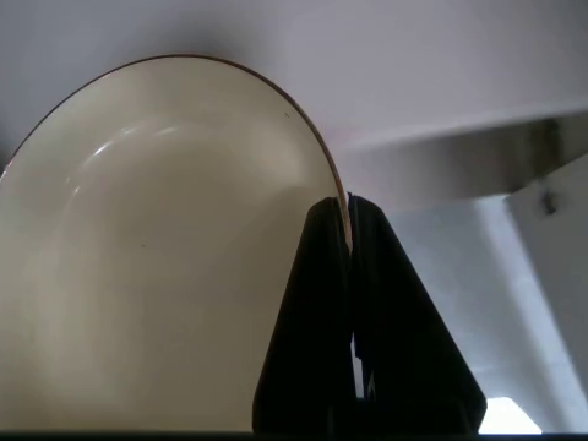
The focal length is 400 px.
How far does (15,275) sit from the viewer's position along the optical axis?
16.5 cm

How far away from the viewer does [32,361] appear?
157 mm

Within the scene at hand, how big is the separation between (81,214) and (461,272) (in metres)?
0.57

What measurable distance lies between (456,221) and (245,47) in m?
0.47

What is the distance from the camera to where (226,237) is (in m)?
0.16

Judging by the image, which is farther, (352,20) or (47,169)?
(352,20)

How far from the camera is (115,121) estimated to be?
172mm

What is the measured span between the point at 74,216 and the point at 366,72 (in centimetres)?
18.4

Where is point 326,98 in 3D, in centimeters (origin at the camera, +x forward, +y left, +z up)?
(25.5, -2.1, 7.8)

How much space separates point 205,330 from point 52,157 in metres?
0.10

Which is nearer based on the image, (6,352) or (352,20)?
(6,352)

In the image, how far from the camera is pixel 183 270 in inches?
6.51

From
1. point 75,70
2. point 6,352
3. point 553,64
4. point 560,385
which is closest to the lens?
point 6,352

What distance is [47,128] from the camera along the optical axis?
16.7 centimetres

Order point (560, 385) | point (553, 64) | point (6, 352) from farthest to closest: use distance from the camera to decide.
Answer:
point (560, 385)
point (553, 64)
point (6, 352)

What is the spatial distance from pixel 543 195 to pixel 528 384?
36.9 centimetres

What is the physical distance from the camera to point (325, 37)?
261 mm

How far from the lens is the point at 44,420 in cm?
14.8

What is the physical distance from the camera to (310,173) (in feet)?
0.48

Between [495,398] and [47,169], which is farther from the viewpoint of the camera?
[495,398]

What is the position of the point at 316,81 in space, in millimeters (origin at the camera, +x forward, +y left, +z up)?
(258, -15, 90)

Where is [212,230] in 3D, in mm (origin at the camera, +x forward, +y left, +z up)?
(164, 32, -4)

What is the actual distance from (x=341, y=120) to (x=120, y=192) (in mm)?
138
